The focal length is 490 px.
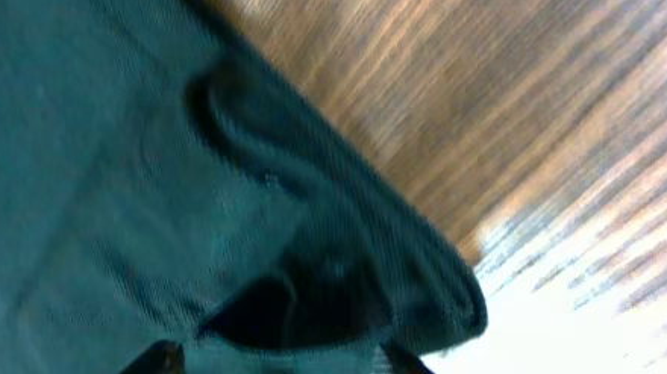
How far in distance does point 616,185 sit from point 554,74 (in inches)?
0.91

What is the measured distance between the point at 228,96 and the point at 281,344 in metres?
0.063

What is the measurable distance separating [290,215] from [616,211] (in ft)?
0.204

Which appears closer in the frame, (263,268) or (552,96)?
(552,96)

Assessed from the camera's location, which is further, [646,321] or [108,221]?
[108,221]

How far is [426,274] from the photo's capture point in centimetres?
10.6

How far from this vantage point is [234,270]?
11.9 centimetres

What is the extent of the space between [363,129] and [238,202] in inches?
1.32

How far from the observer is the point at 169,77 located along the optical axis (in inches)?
4.05

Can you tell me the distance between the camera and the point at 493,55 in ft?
0.288

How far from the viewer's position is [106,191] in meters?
0.121

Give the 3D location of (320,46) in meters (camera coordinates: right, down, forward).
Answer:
(-0.003, -0.027, 0.094)

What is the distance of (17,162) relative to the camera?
0.411 ft

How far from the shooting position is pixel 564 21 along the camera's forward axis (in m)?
0.083

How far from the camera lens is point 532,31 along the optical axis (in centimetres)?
8.5

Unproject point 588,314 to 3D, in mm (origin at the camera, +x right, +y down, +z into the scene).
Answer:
(50, 25, 104)

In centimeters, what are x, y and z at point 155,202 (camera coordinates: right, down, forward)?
(-4.4, 0.4, 11.8)

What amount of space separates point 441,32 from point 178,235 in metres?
0.076

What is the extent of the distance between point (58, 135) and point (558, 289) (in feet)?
0.393

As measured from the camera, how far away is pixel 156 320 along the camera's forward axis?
0.436ft

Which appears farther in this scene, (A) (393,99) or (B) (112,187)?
(B) (112,187)
